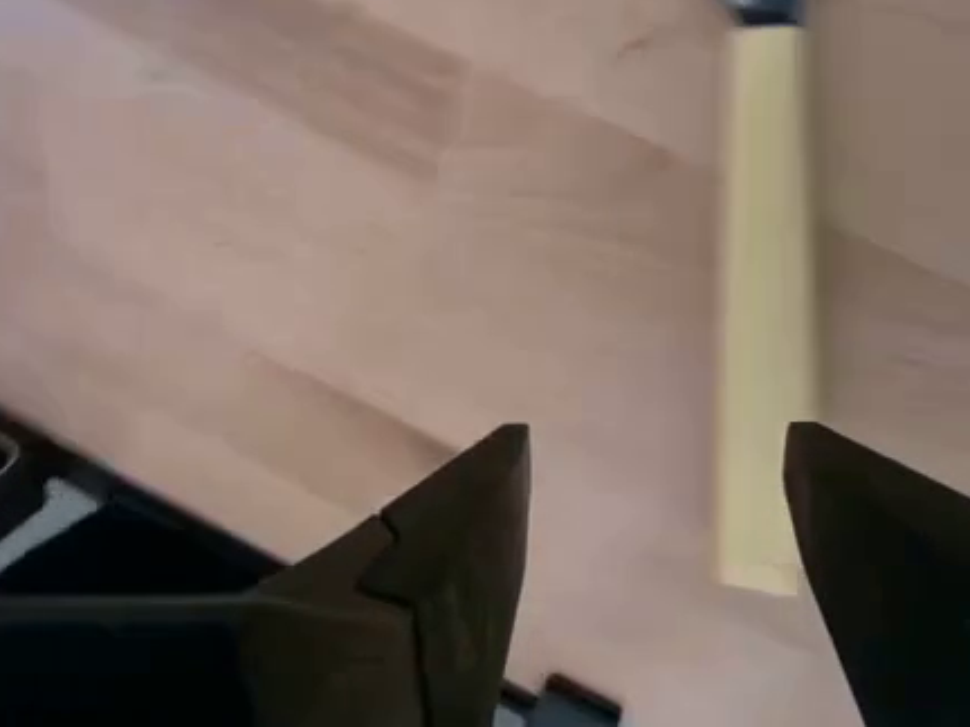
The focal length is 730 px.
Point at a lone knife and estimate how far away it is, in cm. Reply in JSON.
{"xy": [766, 304], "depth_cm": 12.7}
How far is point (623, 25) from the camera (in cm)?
11.6
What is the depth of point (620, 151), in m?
0.128
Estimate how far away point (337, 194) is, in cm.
15.3
